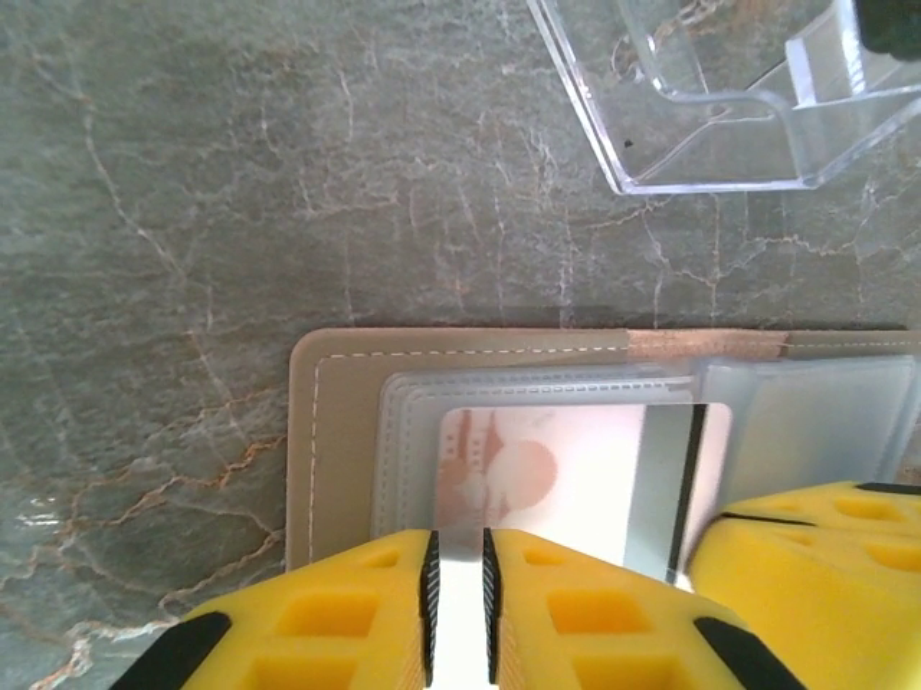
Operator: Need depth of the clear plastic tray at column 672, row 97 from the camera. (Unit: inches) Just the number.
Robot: 3.7
